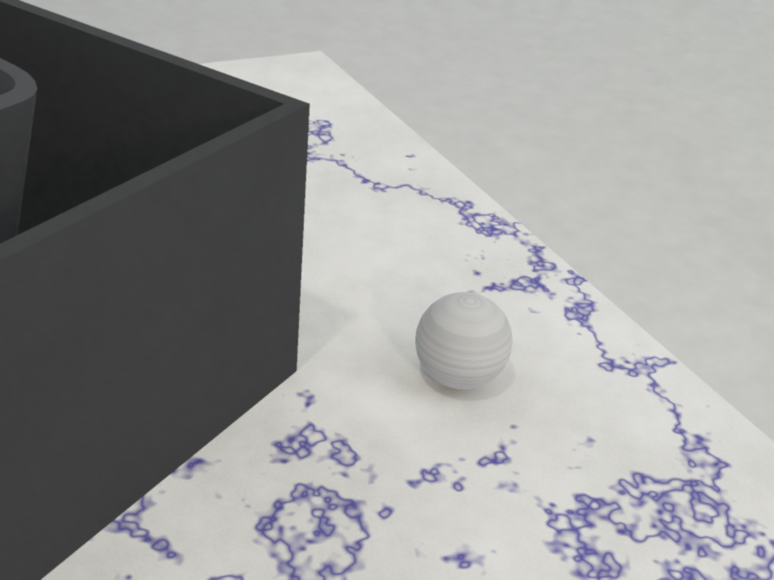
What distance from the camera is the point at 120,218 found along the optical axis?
29.5cm

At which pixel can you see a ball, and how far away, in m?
[463, 340], 0.400 m

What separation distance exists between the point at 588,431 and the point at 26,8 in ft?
0.926

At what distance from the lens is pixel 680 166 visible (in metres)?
2.460

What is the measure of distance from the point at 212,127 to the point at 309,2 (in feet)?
9.708

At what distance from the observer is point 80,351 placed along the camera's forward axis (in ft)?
0.990

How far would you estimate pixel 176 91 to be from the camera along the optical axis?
0.383 metres

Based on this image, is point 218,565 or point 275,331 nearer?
point 218,565

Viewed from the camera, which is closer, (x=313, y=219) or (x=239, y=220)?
(x=239, y=220)

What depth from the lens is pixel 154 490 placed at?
36.3 centimetres

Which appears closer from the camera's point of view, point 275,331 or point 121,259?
point 121,259

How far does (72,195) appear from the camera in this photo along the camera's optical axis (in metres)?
0.446

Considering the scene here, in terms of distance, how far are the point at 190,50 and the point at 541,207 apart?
114.4 centimetres

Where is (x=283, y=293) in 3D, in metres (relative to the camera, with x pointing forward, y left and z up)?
(0.392, 0.040, -0.001)

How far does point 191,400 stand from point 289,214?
7.6cm

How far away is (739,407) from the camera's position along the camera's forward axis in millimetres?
1710

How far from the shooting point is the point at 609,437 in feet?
1.338

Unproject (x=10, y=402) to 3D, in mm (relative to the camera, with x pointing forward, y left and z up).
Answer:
(284, 105, -31)
